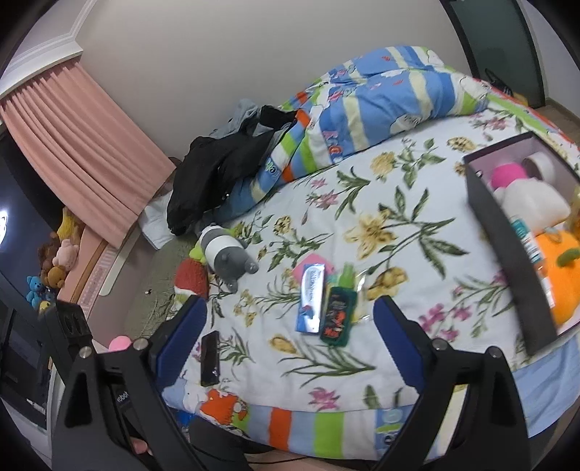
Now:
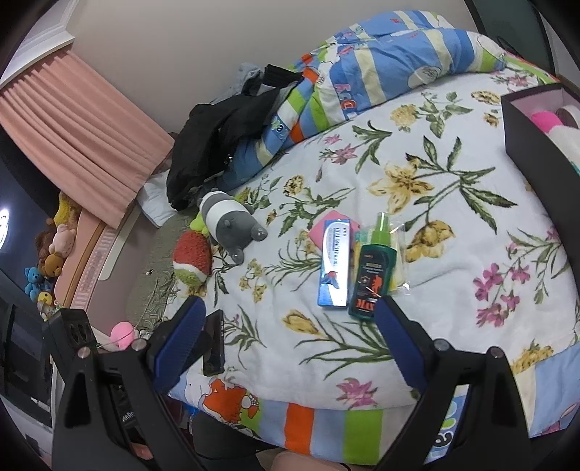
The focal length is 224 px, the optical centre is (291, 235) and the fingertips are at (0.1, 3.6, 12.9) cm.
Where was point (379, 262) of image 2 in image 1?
[343, 300]
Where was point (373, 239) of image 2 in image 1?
[340, 282]
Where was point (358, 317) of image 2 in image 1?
[327, 342]
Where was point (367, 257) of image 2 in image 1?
[335, 296]
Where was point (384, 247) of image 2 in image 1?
[347, 290]
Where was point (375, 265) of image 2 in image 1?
[340, 302]
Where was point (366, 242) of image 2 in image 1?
[335, 284]
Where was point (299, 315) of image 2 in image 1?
[282, 338]
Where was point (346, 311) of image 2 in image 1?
[318, 337]
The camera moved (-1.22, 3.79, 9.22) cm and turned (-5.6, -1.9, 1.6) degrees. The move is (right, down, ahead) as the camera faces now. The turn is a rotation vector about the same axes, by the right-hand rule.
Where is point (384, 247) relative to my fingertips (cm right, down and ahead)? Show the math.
Match in image 1: (347, 290)
Lens distortion: too large to triangulate
Depth ≈ 27.4 cm
Right of the camera ≈ 12.1 cm
Down from the camera ≈ 1.6 cm
From the fingertips = (right, down, depth) - fingertips = (12.1, 1.6, 27.4) - (0.1, 3.6, 12.9) = (12.0, -2.0, 14.5) cm
Is that point where the fingertips would close? no
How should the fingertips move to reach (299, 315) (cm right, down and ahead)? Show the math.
Match in image 1: (282, 338)
Lens distortion: small
Corrected for the turn = (282, 338) rotated by (5.6, 1.9, -1.6) degrees = (292, 313)
Shift in x = 292 - 299 = -7 px, too small to triangulate
Depth ≈ 35.7 cm
Right of the camera ≈ 1.3 cm
Down from the camera ≈ 13.3 cm
From the fingertips = (right, down, depth) - fingertips = (1.3, 13.3, 35.7) - (0.1, 3.6, 12.9) = (1.2, 9.7, 22.8) cm
Is that point where the fingertips would close? no
